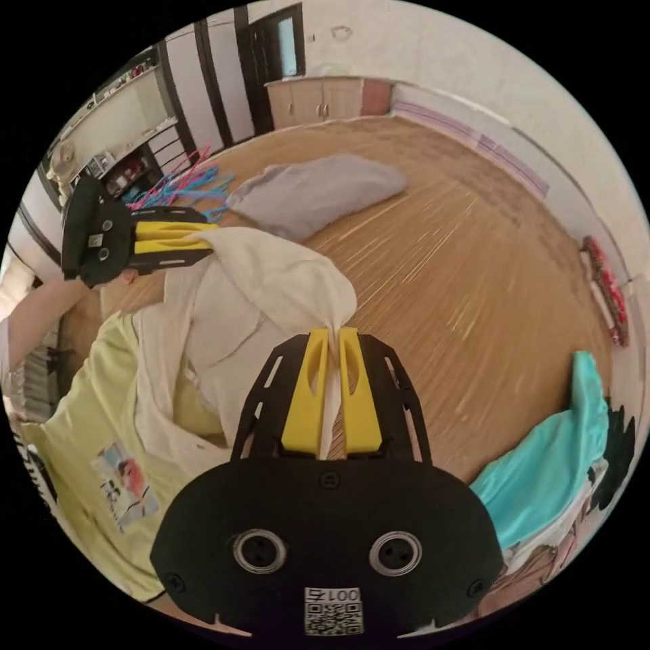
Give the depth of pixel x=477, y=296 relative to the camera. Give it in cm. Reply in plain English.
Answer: About 30.8 cm from the camera.
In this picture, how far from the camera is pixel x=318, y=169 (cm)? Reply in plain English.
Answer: 37.4 cm.
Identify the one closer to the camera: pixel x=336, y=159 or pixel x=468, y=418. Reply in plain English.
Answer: That's pixel x=468, y=418.
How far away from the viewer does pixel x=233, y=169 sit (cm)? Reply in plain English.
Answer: It's about 48.4 cm away.
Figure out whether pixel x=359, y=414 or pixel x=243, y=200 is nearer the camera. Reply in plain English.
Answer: Should be pixel x=359, y=414.
